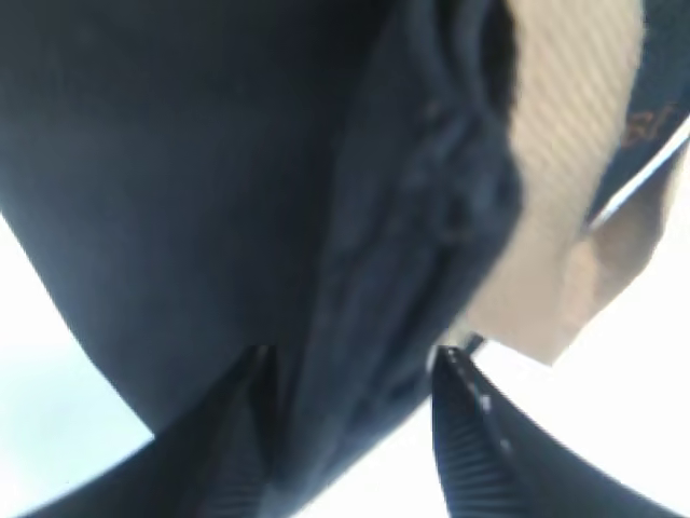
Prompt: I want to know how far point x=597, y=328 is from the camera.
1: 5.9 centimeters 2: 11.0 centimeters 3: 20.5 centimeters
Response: 3

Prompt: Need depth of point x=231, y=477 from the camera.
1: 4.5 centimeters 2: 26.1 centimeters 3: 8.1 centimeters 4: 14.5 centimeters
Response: 3

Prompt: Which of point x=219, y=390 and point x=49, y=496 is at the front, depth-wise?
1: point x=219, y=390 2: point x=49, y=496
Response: 1

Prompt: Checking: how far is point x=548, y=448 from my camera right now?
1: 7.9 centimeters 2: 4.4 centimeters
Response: 1

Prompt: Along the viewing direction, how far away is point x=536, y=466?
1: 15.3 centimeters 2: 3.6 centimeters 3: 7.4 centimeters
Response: 3

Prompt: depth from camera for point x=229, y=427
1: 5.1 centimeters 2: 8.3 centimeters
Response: 2

